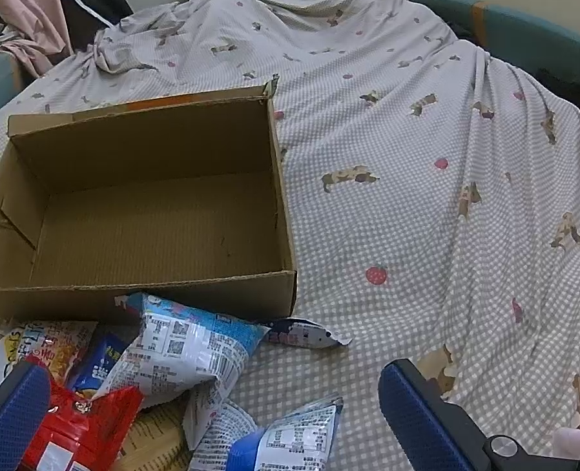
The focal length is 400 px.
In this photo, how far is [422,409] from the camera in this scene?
0.086m

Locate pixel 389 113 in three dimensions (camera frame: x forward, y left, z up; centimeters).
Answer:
(61.5, -16.7, 19.6)

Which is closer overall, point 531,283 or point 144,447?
point 144,447

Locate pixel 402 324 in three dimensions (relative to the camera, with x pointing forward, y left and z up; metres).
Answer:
(0.321, -0.097, -0.073)

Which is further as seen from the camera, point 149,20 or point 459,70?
point 149,20

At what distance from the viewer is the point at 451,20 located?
1.169 m

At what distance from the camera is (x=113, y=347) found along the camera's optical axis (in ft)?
0.888

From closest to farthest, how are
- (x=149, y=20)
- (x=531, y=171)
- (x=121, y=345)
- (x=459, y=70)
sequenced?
(x=121, y=345) < (x=531, y=171) < (x=459, y=70) < (x=149, y=20)

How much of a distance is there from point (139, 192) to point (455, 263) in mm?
340

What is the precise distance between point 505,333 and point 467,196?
179 millimetres

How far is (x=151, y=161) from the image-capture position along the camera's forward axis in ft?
1.320

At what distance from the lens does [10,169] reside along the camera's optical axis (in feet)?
1.094

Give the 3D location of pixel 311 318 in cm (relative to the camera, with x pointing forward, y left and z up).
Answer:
(33.3, -1.9, -7.0)

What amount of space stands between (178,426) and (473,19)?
1.389 m

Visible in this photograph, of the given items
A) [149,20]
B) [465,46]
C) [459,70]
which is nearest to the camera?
[459,70]

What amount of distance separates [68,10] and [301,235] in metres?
1.278

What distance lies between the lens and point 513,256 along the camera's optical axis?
362mm

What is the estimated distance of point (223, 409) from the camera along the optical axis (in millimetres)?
236

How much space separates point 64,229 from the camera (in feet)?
1.291

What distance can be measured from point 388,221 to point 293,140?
22.6cm

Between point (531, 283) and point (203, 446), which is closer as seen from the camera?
point (203, 446)

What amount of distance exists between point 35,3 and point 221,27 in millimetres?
604

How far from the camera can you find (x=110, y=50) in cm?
103.9
